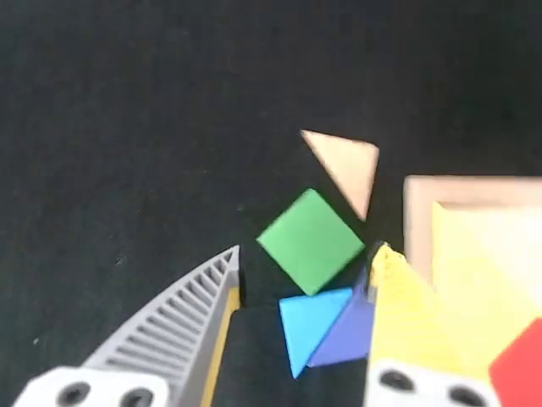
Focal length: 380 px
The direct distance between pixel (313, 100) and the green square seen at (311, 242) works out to 6.7 centimeters.
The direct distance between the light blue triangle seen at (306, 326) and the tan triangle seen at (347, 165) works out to 7.6 centimeters.
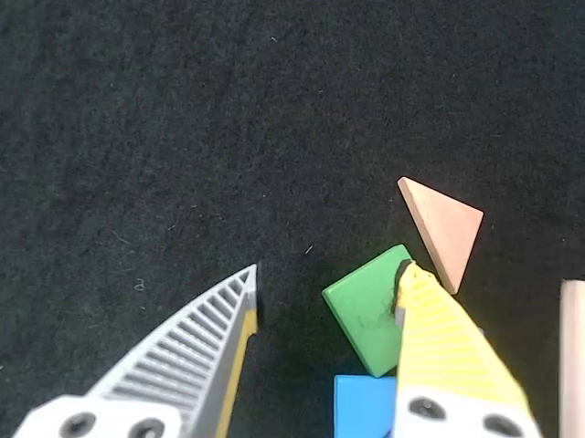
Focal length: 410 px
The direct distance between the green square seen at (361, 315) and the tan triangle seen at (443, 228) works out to 4.9 centimeters.
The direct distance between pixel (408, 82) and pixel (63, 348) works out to 16.9 centimeters.
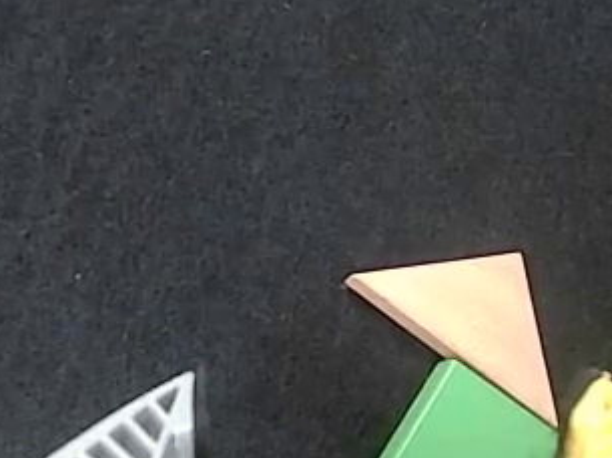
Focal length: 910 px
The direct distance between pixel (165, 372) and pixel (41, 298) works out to 2.7 centimeters.
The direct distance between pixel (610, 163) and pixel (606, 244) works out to 1.7 centimeters.
